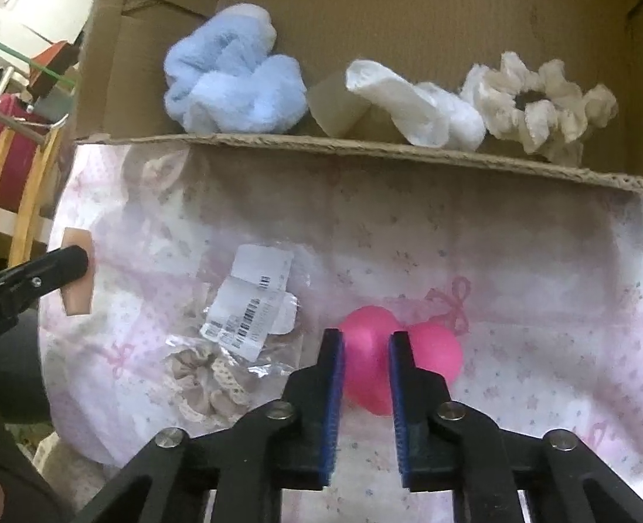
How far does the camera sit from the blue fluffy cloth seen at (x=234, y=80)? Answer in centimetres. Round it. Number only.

15

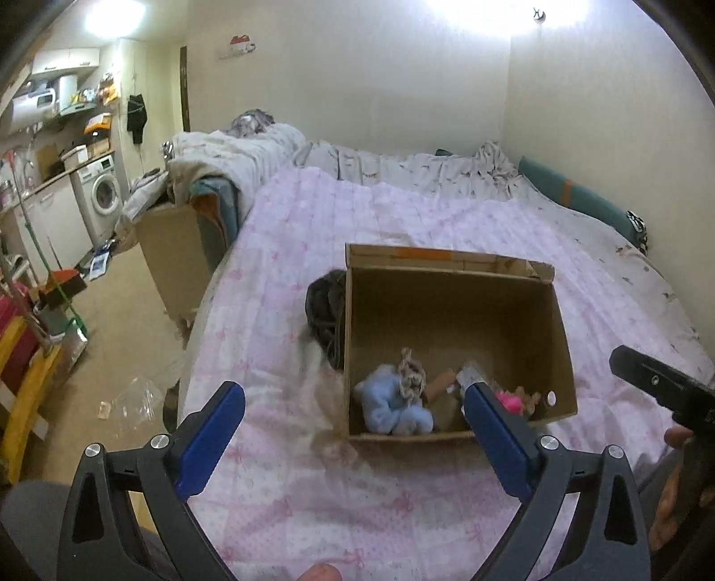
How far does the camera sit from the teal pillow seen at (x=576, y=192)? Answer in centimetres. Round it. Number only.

92

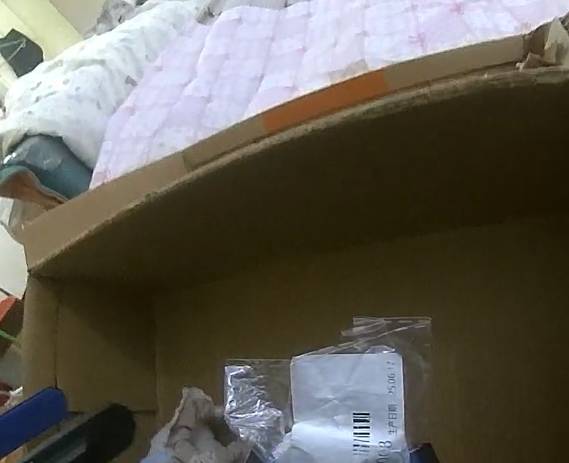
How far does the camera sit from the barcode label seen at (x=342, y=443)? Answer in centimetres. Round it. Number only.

10

